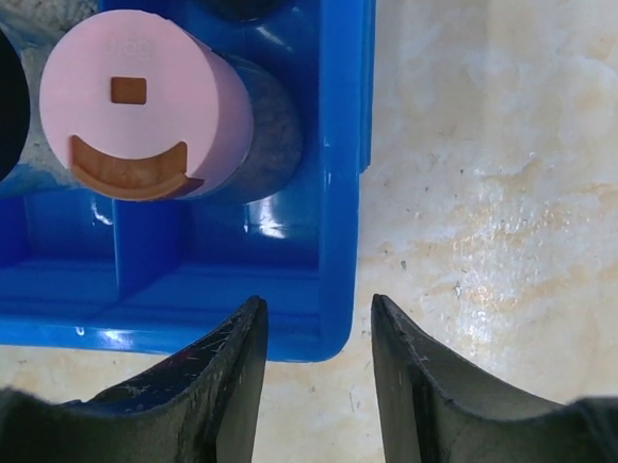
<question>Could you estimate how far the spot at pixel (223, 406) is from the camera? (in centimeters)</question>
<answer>Looks like 8.2 centimeters.</answer>
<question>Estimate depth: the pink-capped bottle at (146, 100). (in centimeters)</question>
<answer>Approximately 11.6 centimeters.</answer>
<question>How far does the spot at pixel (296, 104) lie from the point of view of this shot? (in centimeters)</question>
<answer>Approximately 21.7 centimeters.</answer>
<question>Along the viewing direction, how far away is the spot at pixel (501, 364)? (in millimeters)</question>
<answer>Approximately 230 millimeters.</answer>
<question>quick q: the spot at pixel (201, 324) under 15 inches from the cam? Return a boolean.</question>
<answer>True</answer>
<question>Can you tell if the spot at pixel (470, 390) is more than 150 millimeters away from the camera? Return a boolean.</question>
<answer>False</answer>
